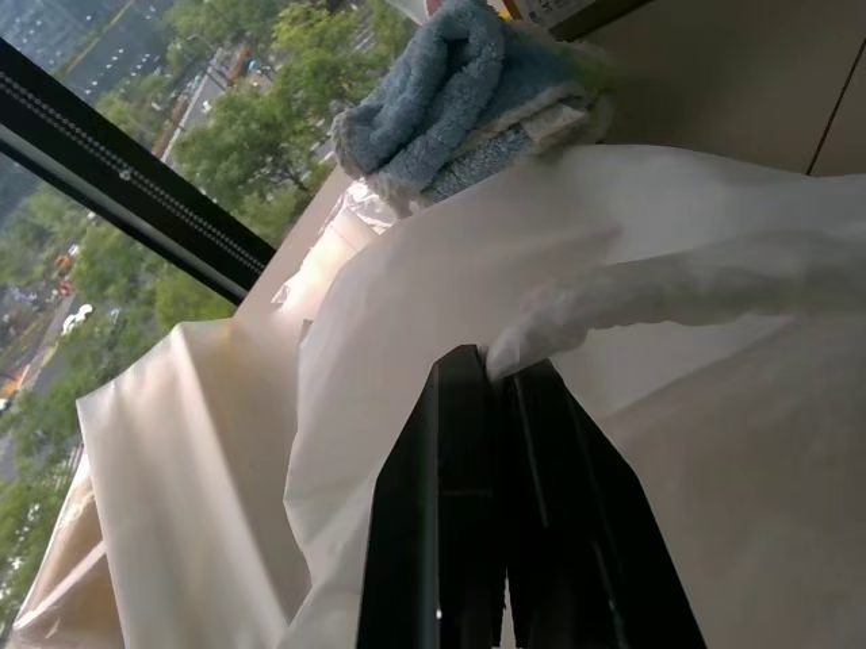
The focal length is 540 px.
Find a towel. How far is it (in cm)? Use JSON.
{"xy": [482, 91], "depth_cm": 26.7}
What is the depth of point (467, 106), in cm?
26.9
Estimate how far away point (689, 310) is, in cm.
7.2
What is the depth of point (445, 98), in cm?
27.3
